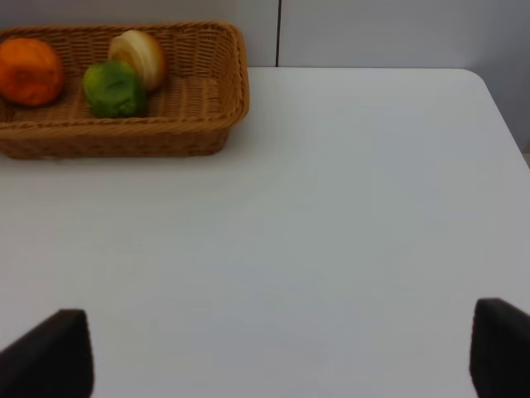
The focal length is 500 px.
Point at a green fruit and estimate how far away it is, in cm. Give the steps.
Pixel: (114, 93)
Edge pixels: (84, 89), (143, 89)
Size in the image = 143 − 84 = 59 px
Actual size ≈ 6.1 cm
Depth = focal length × actual size ÷ size in the image = 500 × 6.1 ÷ 59 = 51.7 cm
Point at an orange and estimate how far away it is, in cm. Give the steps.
Pixel: (31, 75)
Edge pixels: (31, 39), (31, 105)
Size in the image = 105 − 39 = 66 px
Actual size ≈ 7.1 cm
Depth = focal length × actual size ÷ size in the image = 500 × 7.1 ÷ 66 = 53.8 cm
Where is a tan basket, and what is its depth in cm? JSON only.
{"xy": [201, 99], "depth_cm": 61.1}
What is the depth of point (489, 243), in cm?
47.9
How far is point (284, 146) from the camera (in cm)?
57.2
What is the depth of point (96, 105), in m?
0.53
